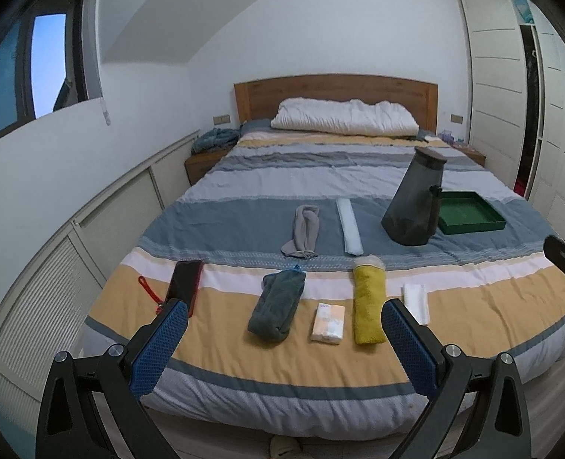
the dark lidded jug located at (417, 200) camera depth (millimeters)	462
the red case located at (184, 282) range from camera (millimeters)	470
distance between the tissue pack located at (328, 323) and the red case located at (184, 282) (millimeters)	320
